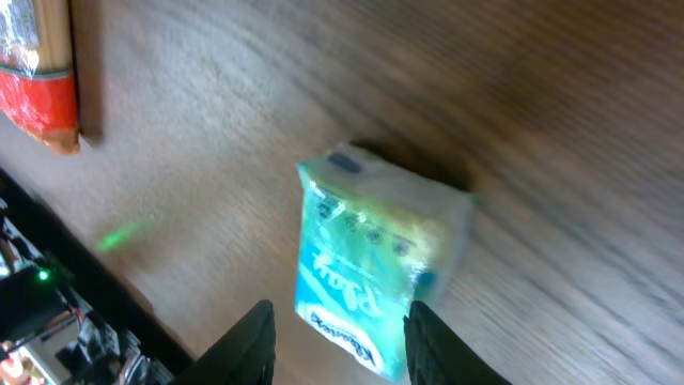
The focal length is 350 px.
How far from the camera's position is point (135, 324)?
352 millimetres

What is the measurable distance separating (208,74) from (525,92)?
12.1cm

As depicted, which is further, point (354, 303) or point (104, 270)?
point (104, 270)

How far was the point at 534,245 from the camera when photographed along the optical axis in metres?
0.103

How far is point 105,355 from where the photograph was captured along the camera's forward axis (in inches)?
14.30

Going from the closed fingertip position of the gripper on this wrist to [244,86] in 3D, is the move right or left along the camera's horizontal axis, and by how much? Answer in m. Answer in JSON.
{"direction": "left", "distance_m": 0.038}

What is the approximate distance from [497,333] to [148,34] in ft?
0.631

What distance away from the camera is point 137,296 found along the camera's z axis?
340 mm

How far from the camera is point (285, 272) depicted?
18.1 centimetres

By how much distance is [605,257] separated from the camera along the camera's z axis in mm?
94

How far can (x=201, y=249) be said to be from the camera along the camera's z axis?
221 millimetres

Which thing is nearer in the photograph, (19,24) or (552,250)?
(552,250)

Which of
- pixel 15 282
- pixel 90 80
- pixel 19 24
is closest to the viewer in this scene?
pixel 19 24

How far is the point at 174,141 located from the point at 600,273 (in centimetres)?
18.9

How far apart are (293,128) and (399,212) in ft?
0.206

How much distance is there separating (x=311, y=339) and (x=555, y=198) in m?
0.151

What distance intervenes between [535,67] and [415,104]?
0.033 metres

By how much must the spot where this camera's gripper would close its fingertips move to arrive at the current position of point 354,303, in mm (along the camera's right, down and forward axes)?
(5, -2, 8)

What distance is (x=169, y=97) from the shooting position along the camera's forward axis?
16.9 cm

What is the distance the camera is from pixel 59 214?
360mm

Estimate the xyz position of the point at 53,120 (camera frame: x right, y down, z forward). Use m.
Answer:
(-0.171, -0.043, 0.206)

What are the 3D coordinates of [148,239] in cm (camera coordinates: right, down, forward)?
(-14.4, 3.6, 26.0)

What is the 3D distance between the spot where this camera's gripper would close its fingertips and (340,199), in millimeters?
33

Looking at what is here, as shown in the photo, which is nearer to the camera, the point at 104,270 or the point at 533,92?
the point at 533,92

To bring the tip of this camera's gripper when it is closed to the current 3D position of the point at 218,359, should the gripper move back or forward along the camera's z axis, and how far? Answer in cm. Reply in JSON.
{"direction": "back", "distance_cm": 3.3}

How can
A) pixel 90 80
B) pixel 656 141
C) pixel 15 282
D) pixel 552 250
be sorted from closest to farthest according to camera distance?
pixel 656 141 → pixel 552 250 → pixel 90 80 → pixel 15 282

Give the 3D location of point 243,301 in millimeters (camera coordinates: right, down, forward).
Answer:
(-61, 70, 221)
